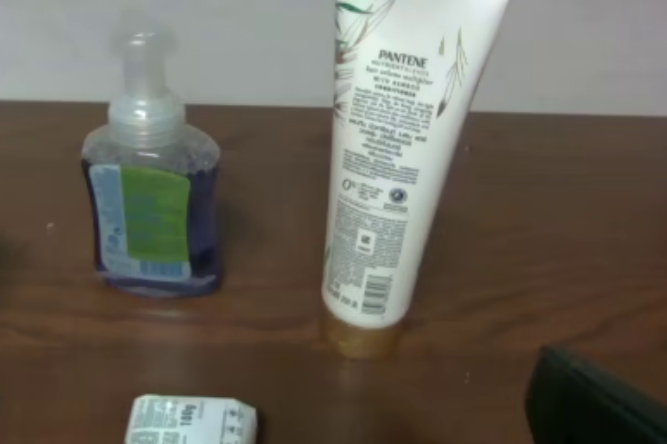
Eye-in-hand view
Q: Scanning this photo from bottom to top, which do you reach first, the white tube or the small packet at pixel column 192, row 432?
(A) the white tube
(B) the small packet
A: B
Q: To wedge a folded napkin into the gap between the white tube and the small packet at pixel column 192, row 432, which side of the white tube should it go against, from the camera's view: left or right?
(A) left
(B) right
A: A
Q: After spinning the image half a turn, is the small packet at pixel column 192, row 432 on the left-hand side?
(A) yes
(B) no
A: B
Q: Scanning upward from the bottom edge of the image, which of the white tube or the small packet at pixel column 192, row 432 do you hit first?
(A) the small packet
(B) the white tube
A: A
Q: If you walked around to the far side and faced the camera, would the white tube be on your left or right relative to the soap bottle at pixel column 149, row 156?
(A) left
(B) right
A: A
